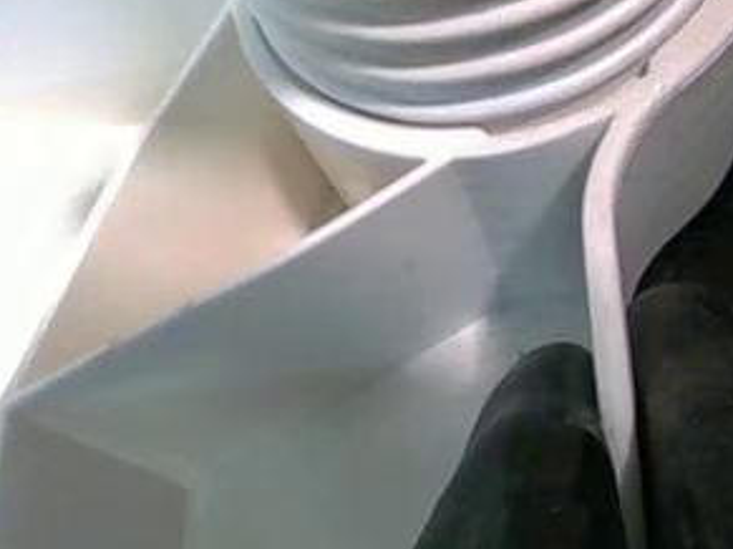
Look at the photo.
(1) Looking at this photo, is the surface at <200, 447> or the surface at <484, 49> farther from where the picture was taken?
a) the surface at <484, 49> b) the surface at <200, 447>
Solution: b) the surface at <200, 447>
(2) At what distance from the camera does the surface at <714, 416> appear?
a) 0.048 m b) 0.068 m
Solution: b) 0.068 m
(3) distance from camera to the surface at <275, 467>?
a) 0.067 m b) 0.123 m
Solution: b) 0.123 m
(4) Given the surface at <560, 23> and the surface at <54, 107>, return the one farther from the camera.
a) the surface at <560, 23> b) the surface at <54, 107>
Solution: b) the surface at <54, 107>
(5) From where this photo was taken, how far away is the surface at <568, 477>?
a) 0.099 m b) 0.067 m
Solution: b) 0.067 m
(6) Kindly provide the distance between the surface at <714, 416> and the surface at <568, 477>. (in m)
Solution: 0.011 m
